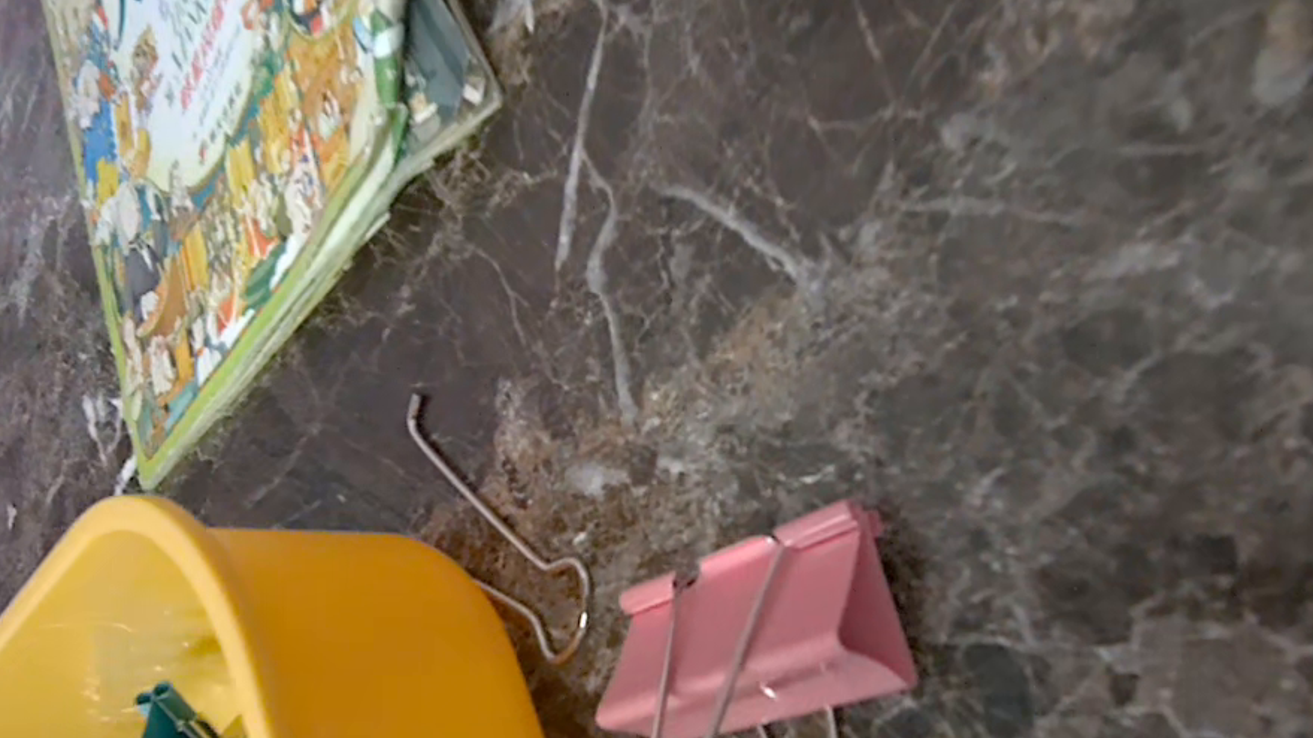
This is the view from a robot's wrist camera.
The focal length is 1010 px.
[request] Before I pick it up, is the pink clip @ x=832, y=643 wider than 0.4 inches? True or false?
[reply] True
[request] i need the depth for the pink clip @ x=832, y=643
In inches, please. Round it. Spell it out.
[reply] Six inches
